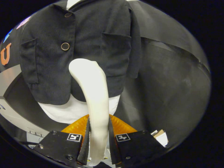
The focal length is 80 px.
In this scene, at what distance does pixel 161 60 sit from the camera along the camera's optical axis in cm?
35.6

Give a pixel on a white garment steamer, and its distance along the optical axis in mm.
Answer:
(91, 88), 111 mm

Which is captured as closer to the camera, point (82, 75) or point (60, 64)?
point (82, 75)

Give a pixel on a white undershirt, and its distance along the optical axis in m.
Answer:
[66, 112], 0.226 m

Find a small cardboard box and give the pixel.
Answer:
(160,136)

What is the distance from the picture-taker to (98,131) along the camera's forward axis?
0.095 m

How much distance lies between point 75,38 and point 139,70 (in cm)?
50.3

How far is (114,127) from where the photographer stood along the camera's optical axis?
93 millimetres

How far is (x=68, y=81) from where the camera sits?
6.36 inches

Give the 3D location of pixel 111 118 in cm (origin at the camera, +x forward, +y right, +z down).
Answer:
(12.4, 0.1, 7.0)

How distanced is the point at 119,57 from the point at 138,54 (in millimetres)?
85

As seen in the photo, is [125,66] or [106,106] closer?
[106,106]

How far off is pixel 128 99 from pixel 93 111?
0.683 m

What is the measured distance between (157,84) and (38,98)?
61.1 centimetres

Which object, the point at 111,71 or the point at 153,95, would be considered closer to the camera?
the point at 111,71

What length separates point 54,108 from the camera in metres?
0.199

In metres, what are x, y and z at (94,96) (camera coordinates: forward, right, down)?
(0.109, -0.026, 0.022)

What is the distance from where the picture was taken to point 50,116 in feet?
0.704

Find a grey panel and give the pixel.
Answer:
(173, 77)

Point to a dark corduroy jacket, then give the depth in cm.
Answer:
(80, 46), 13.1 cm

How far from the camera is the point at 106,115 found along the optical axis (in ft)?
0.361

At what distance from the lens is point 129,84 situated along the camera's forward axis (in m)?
0.681
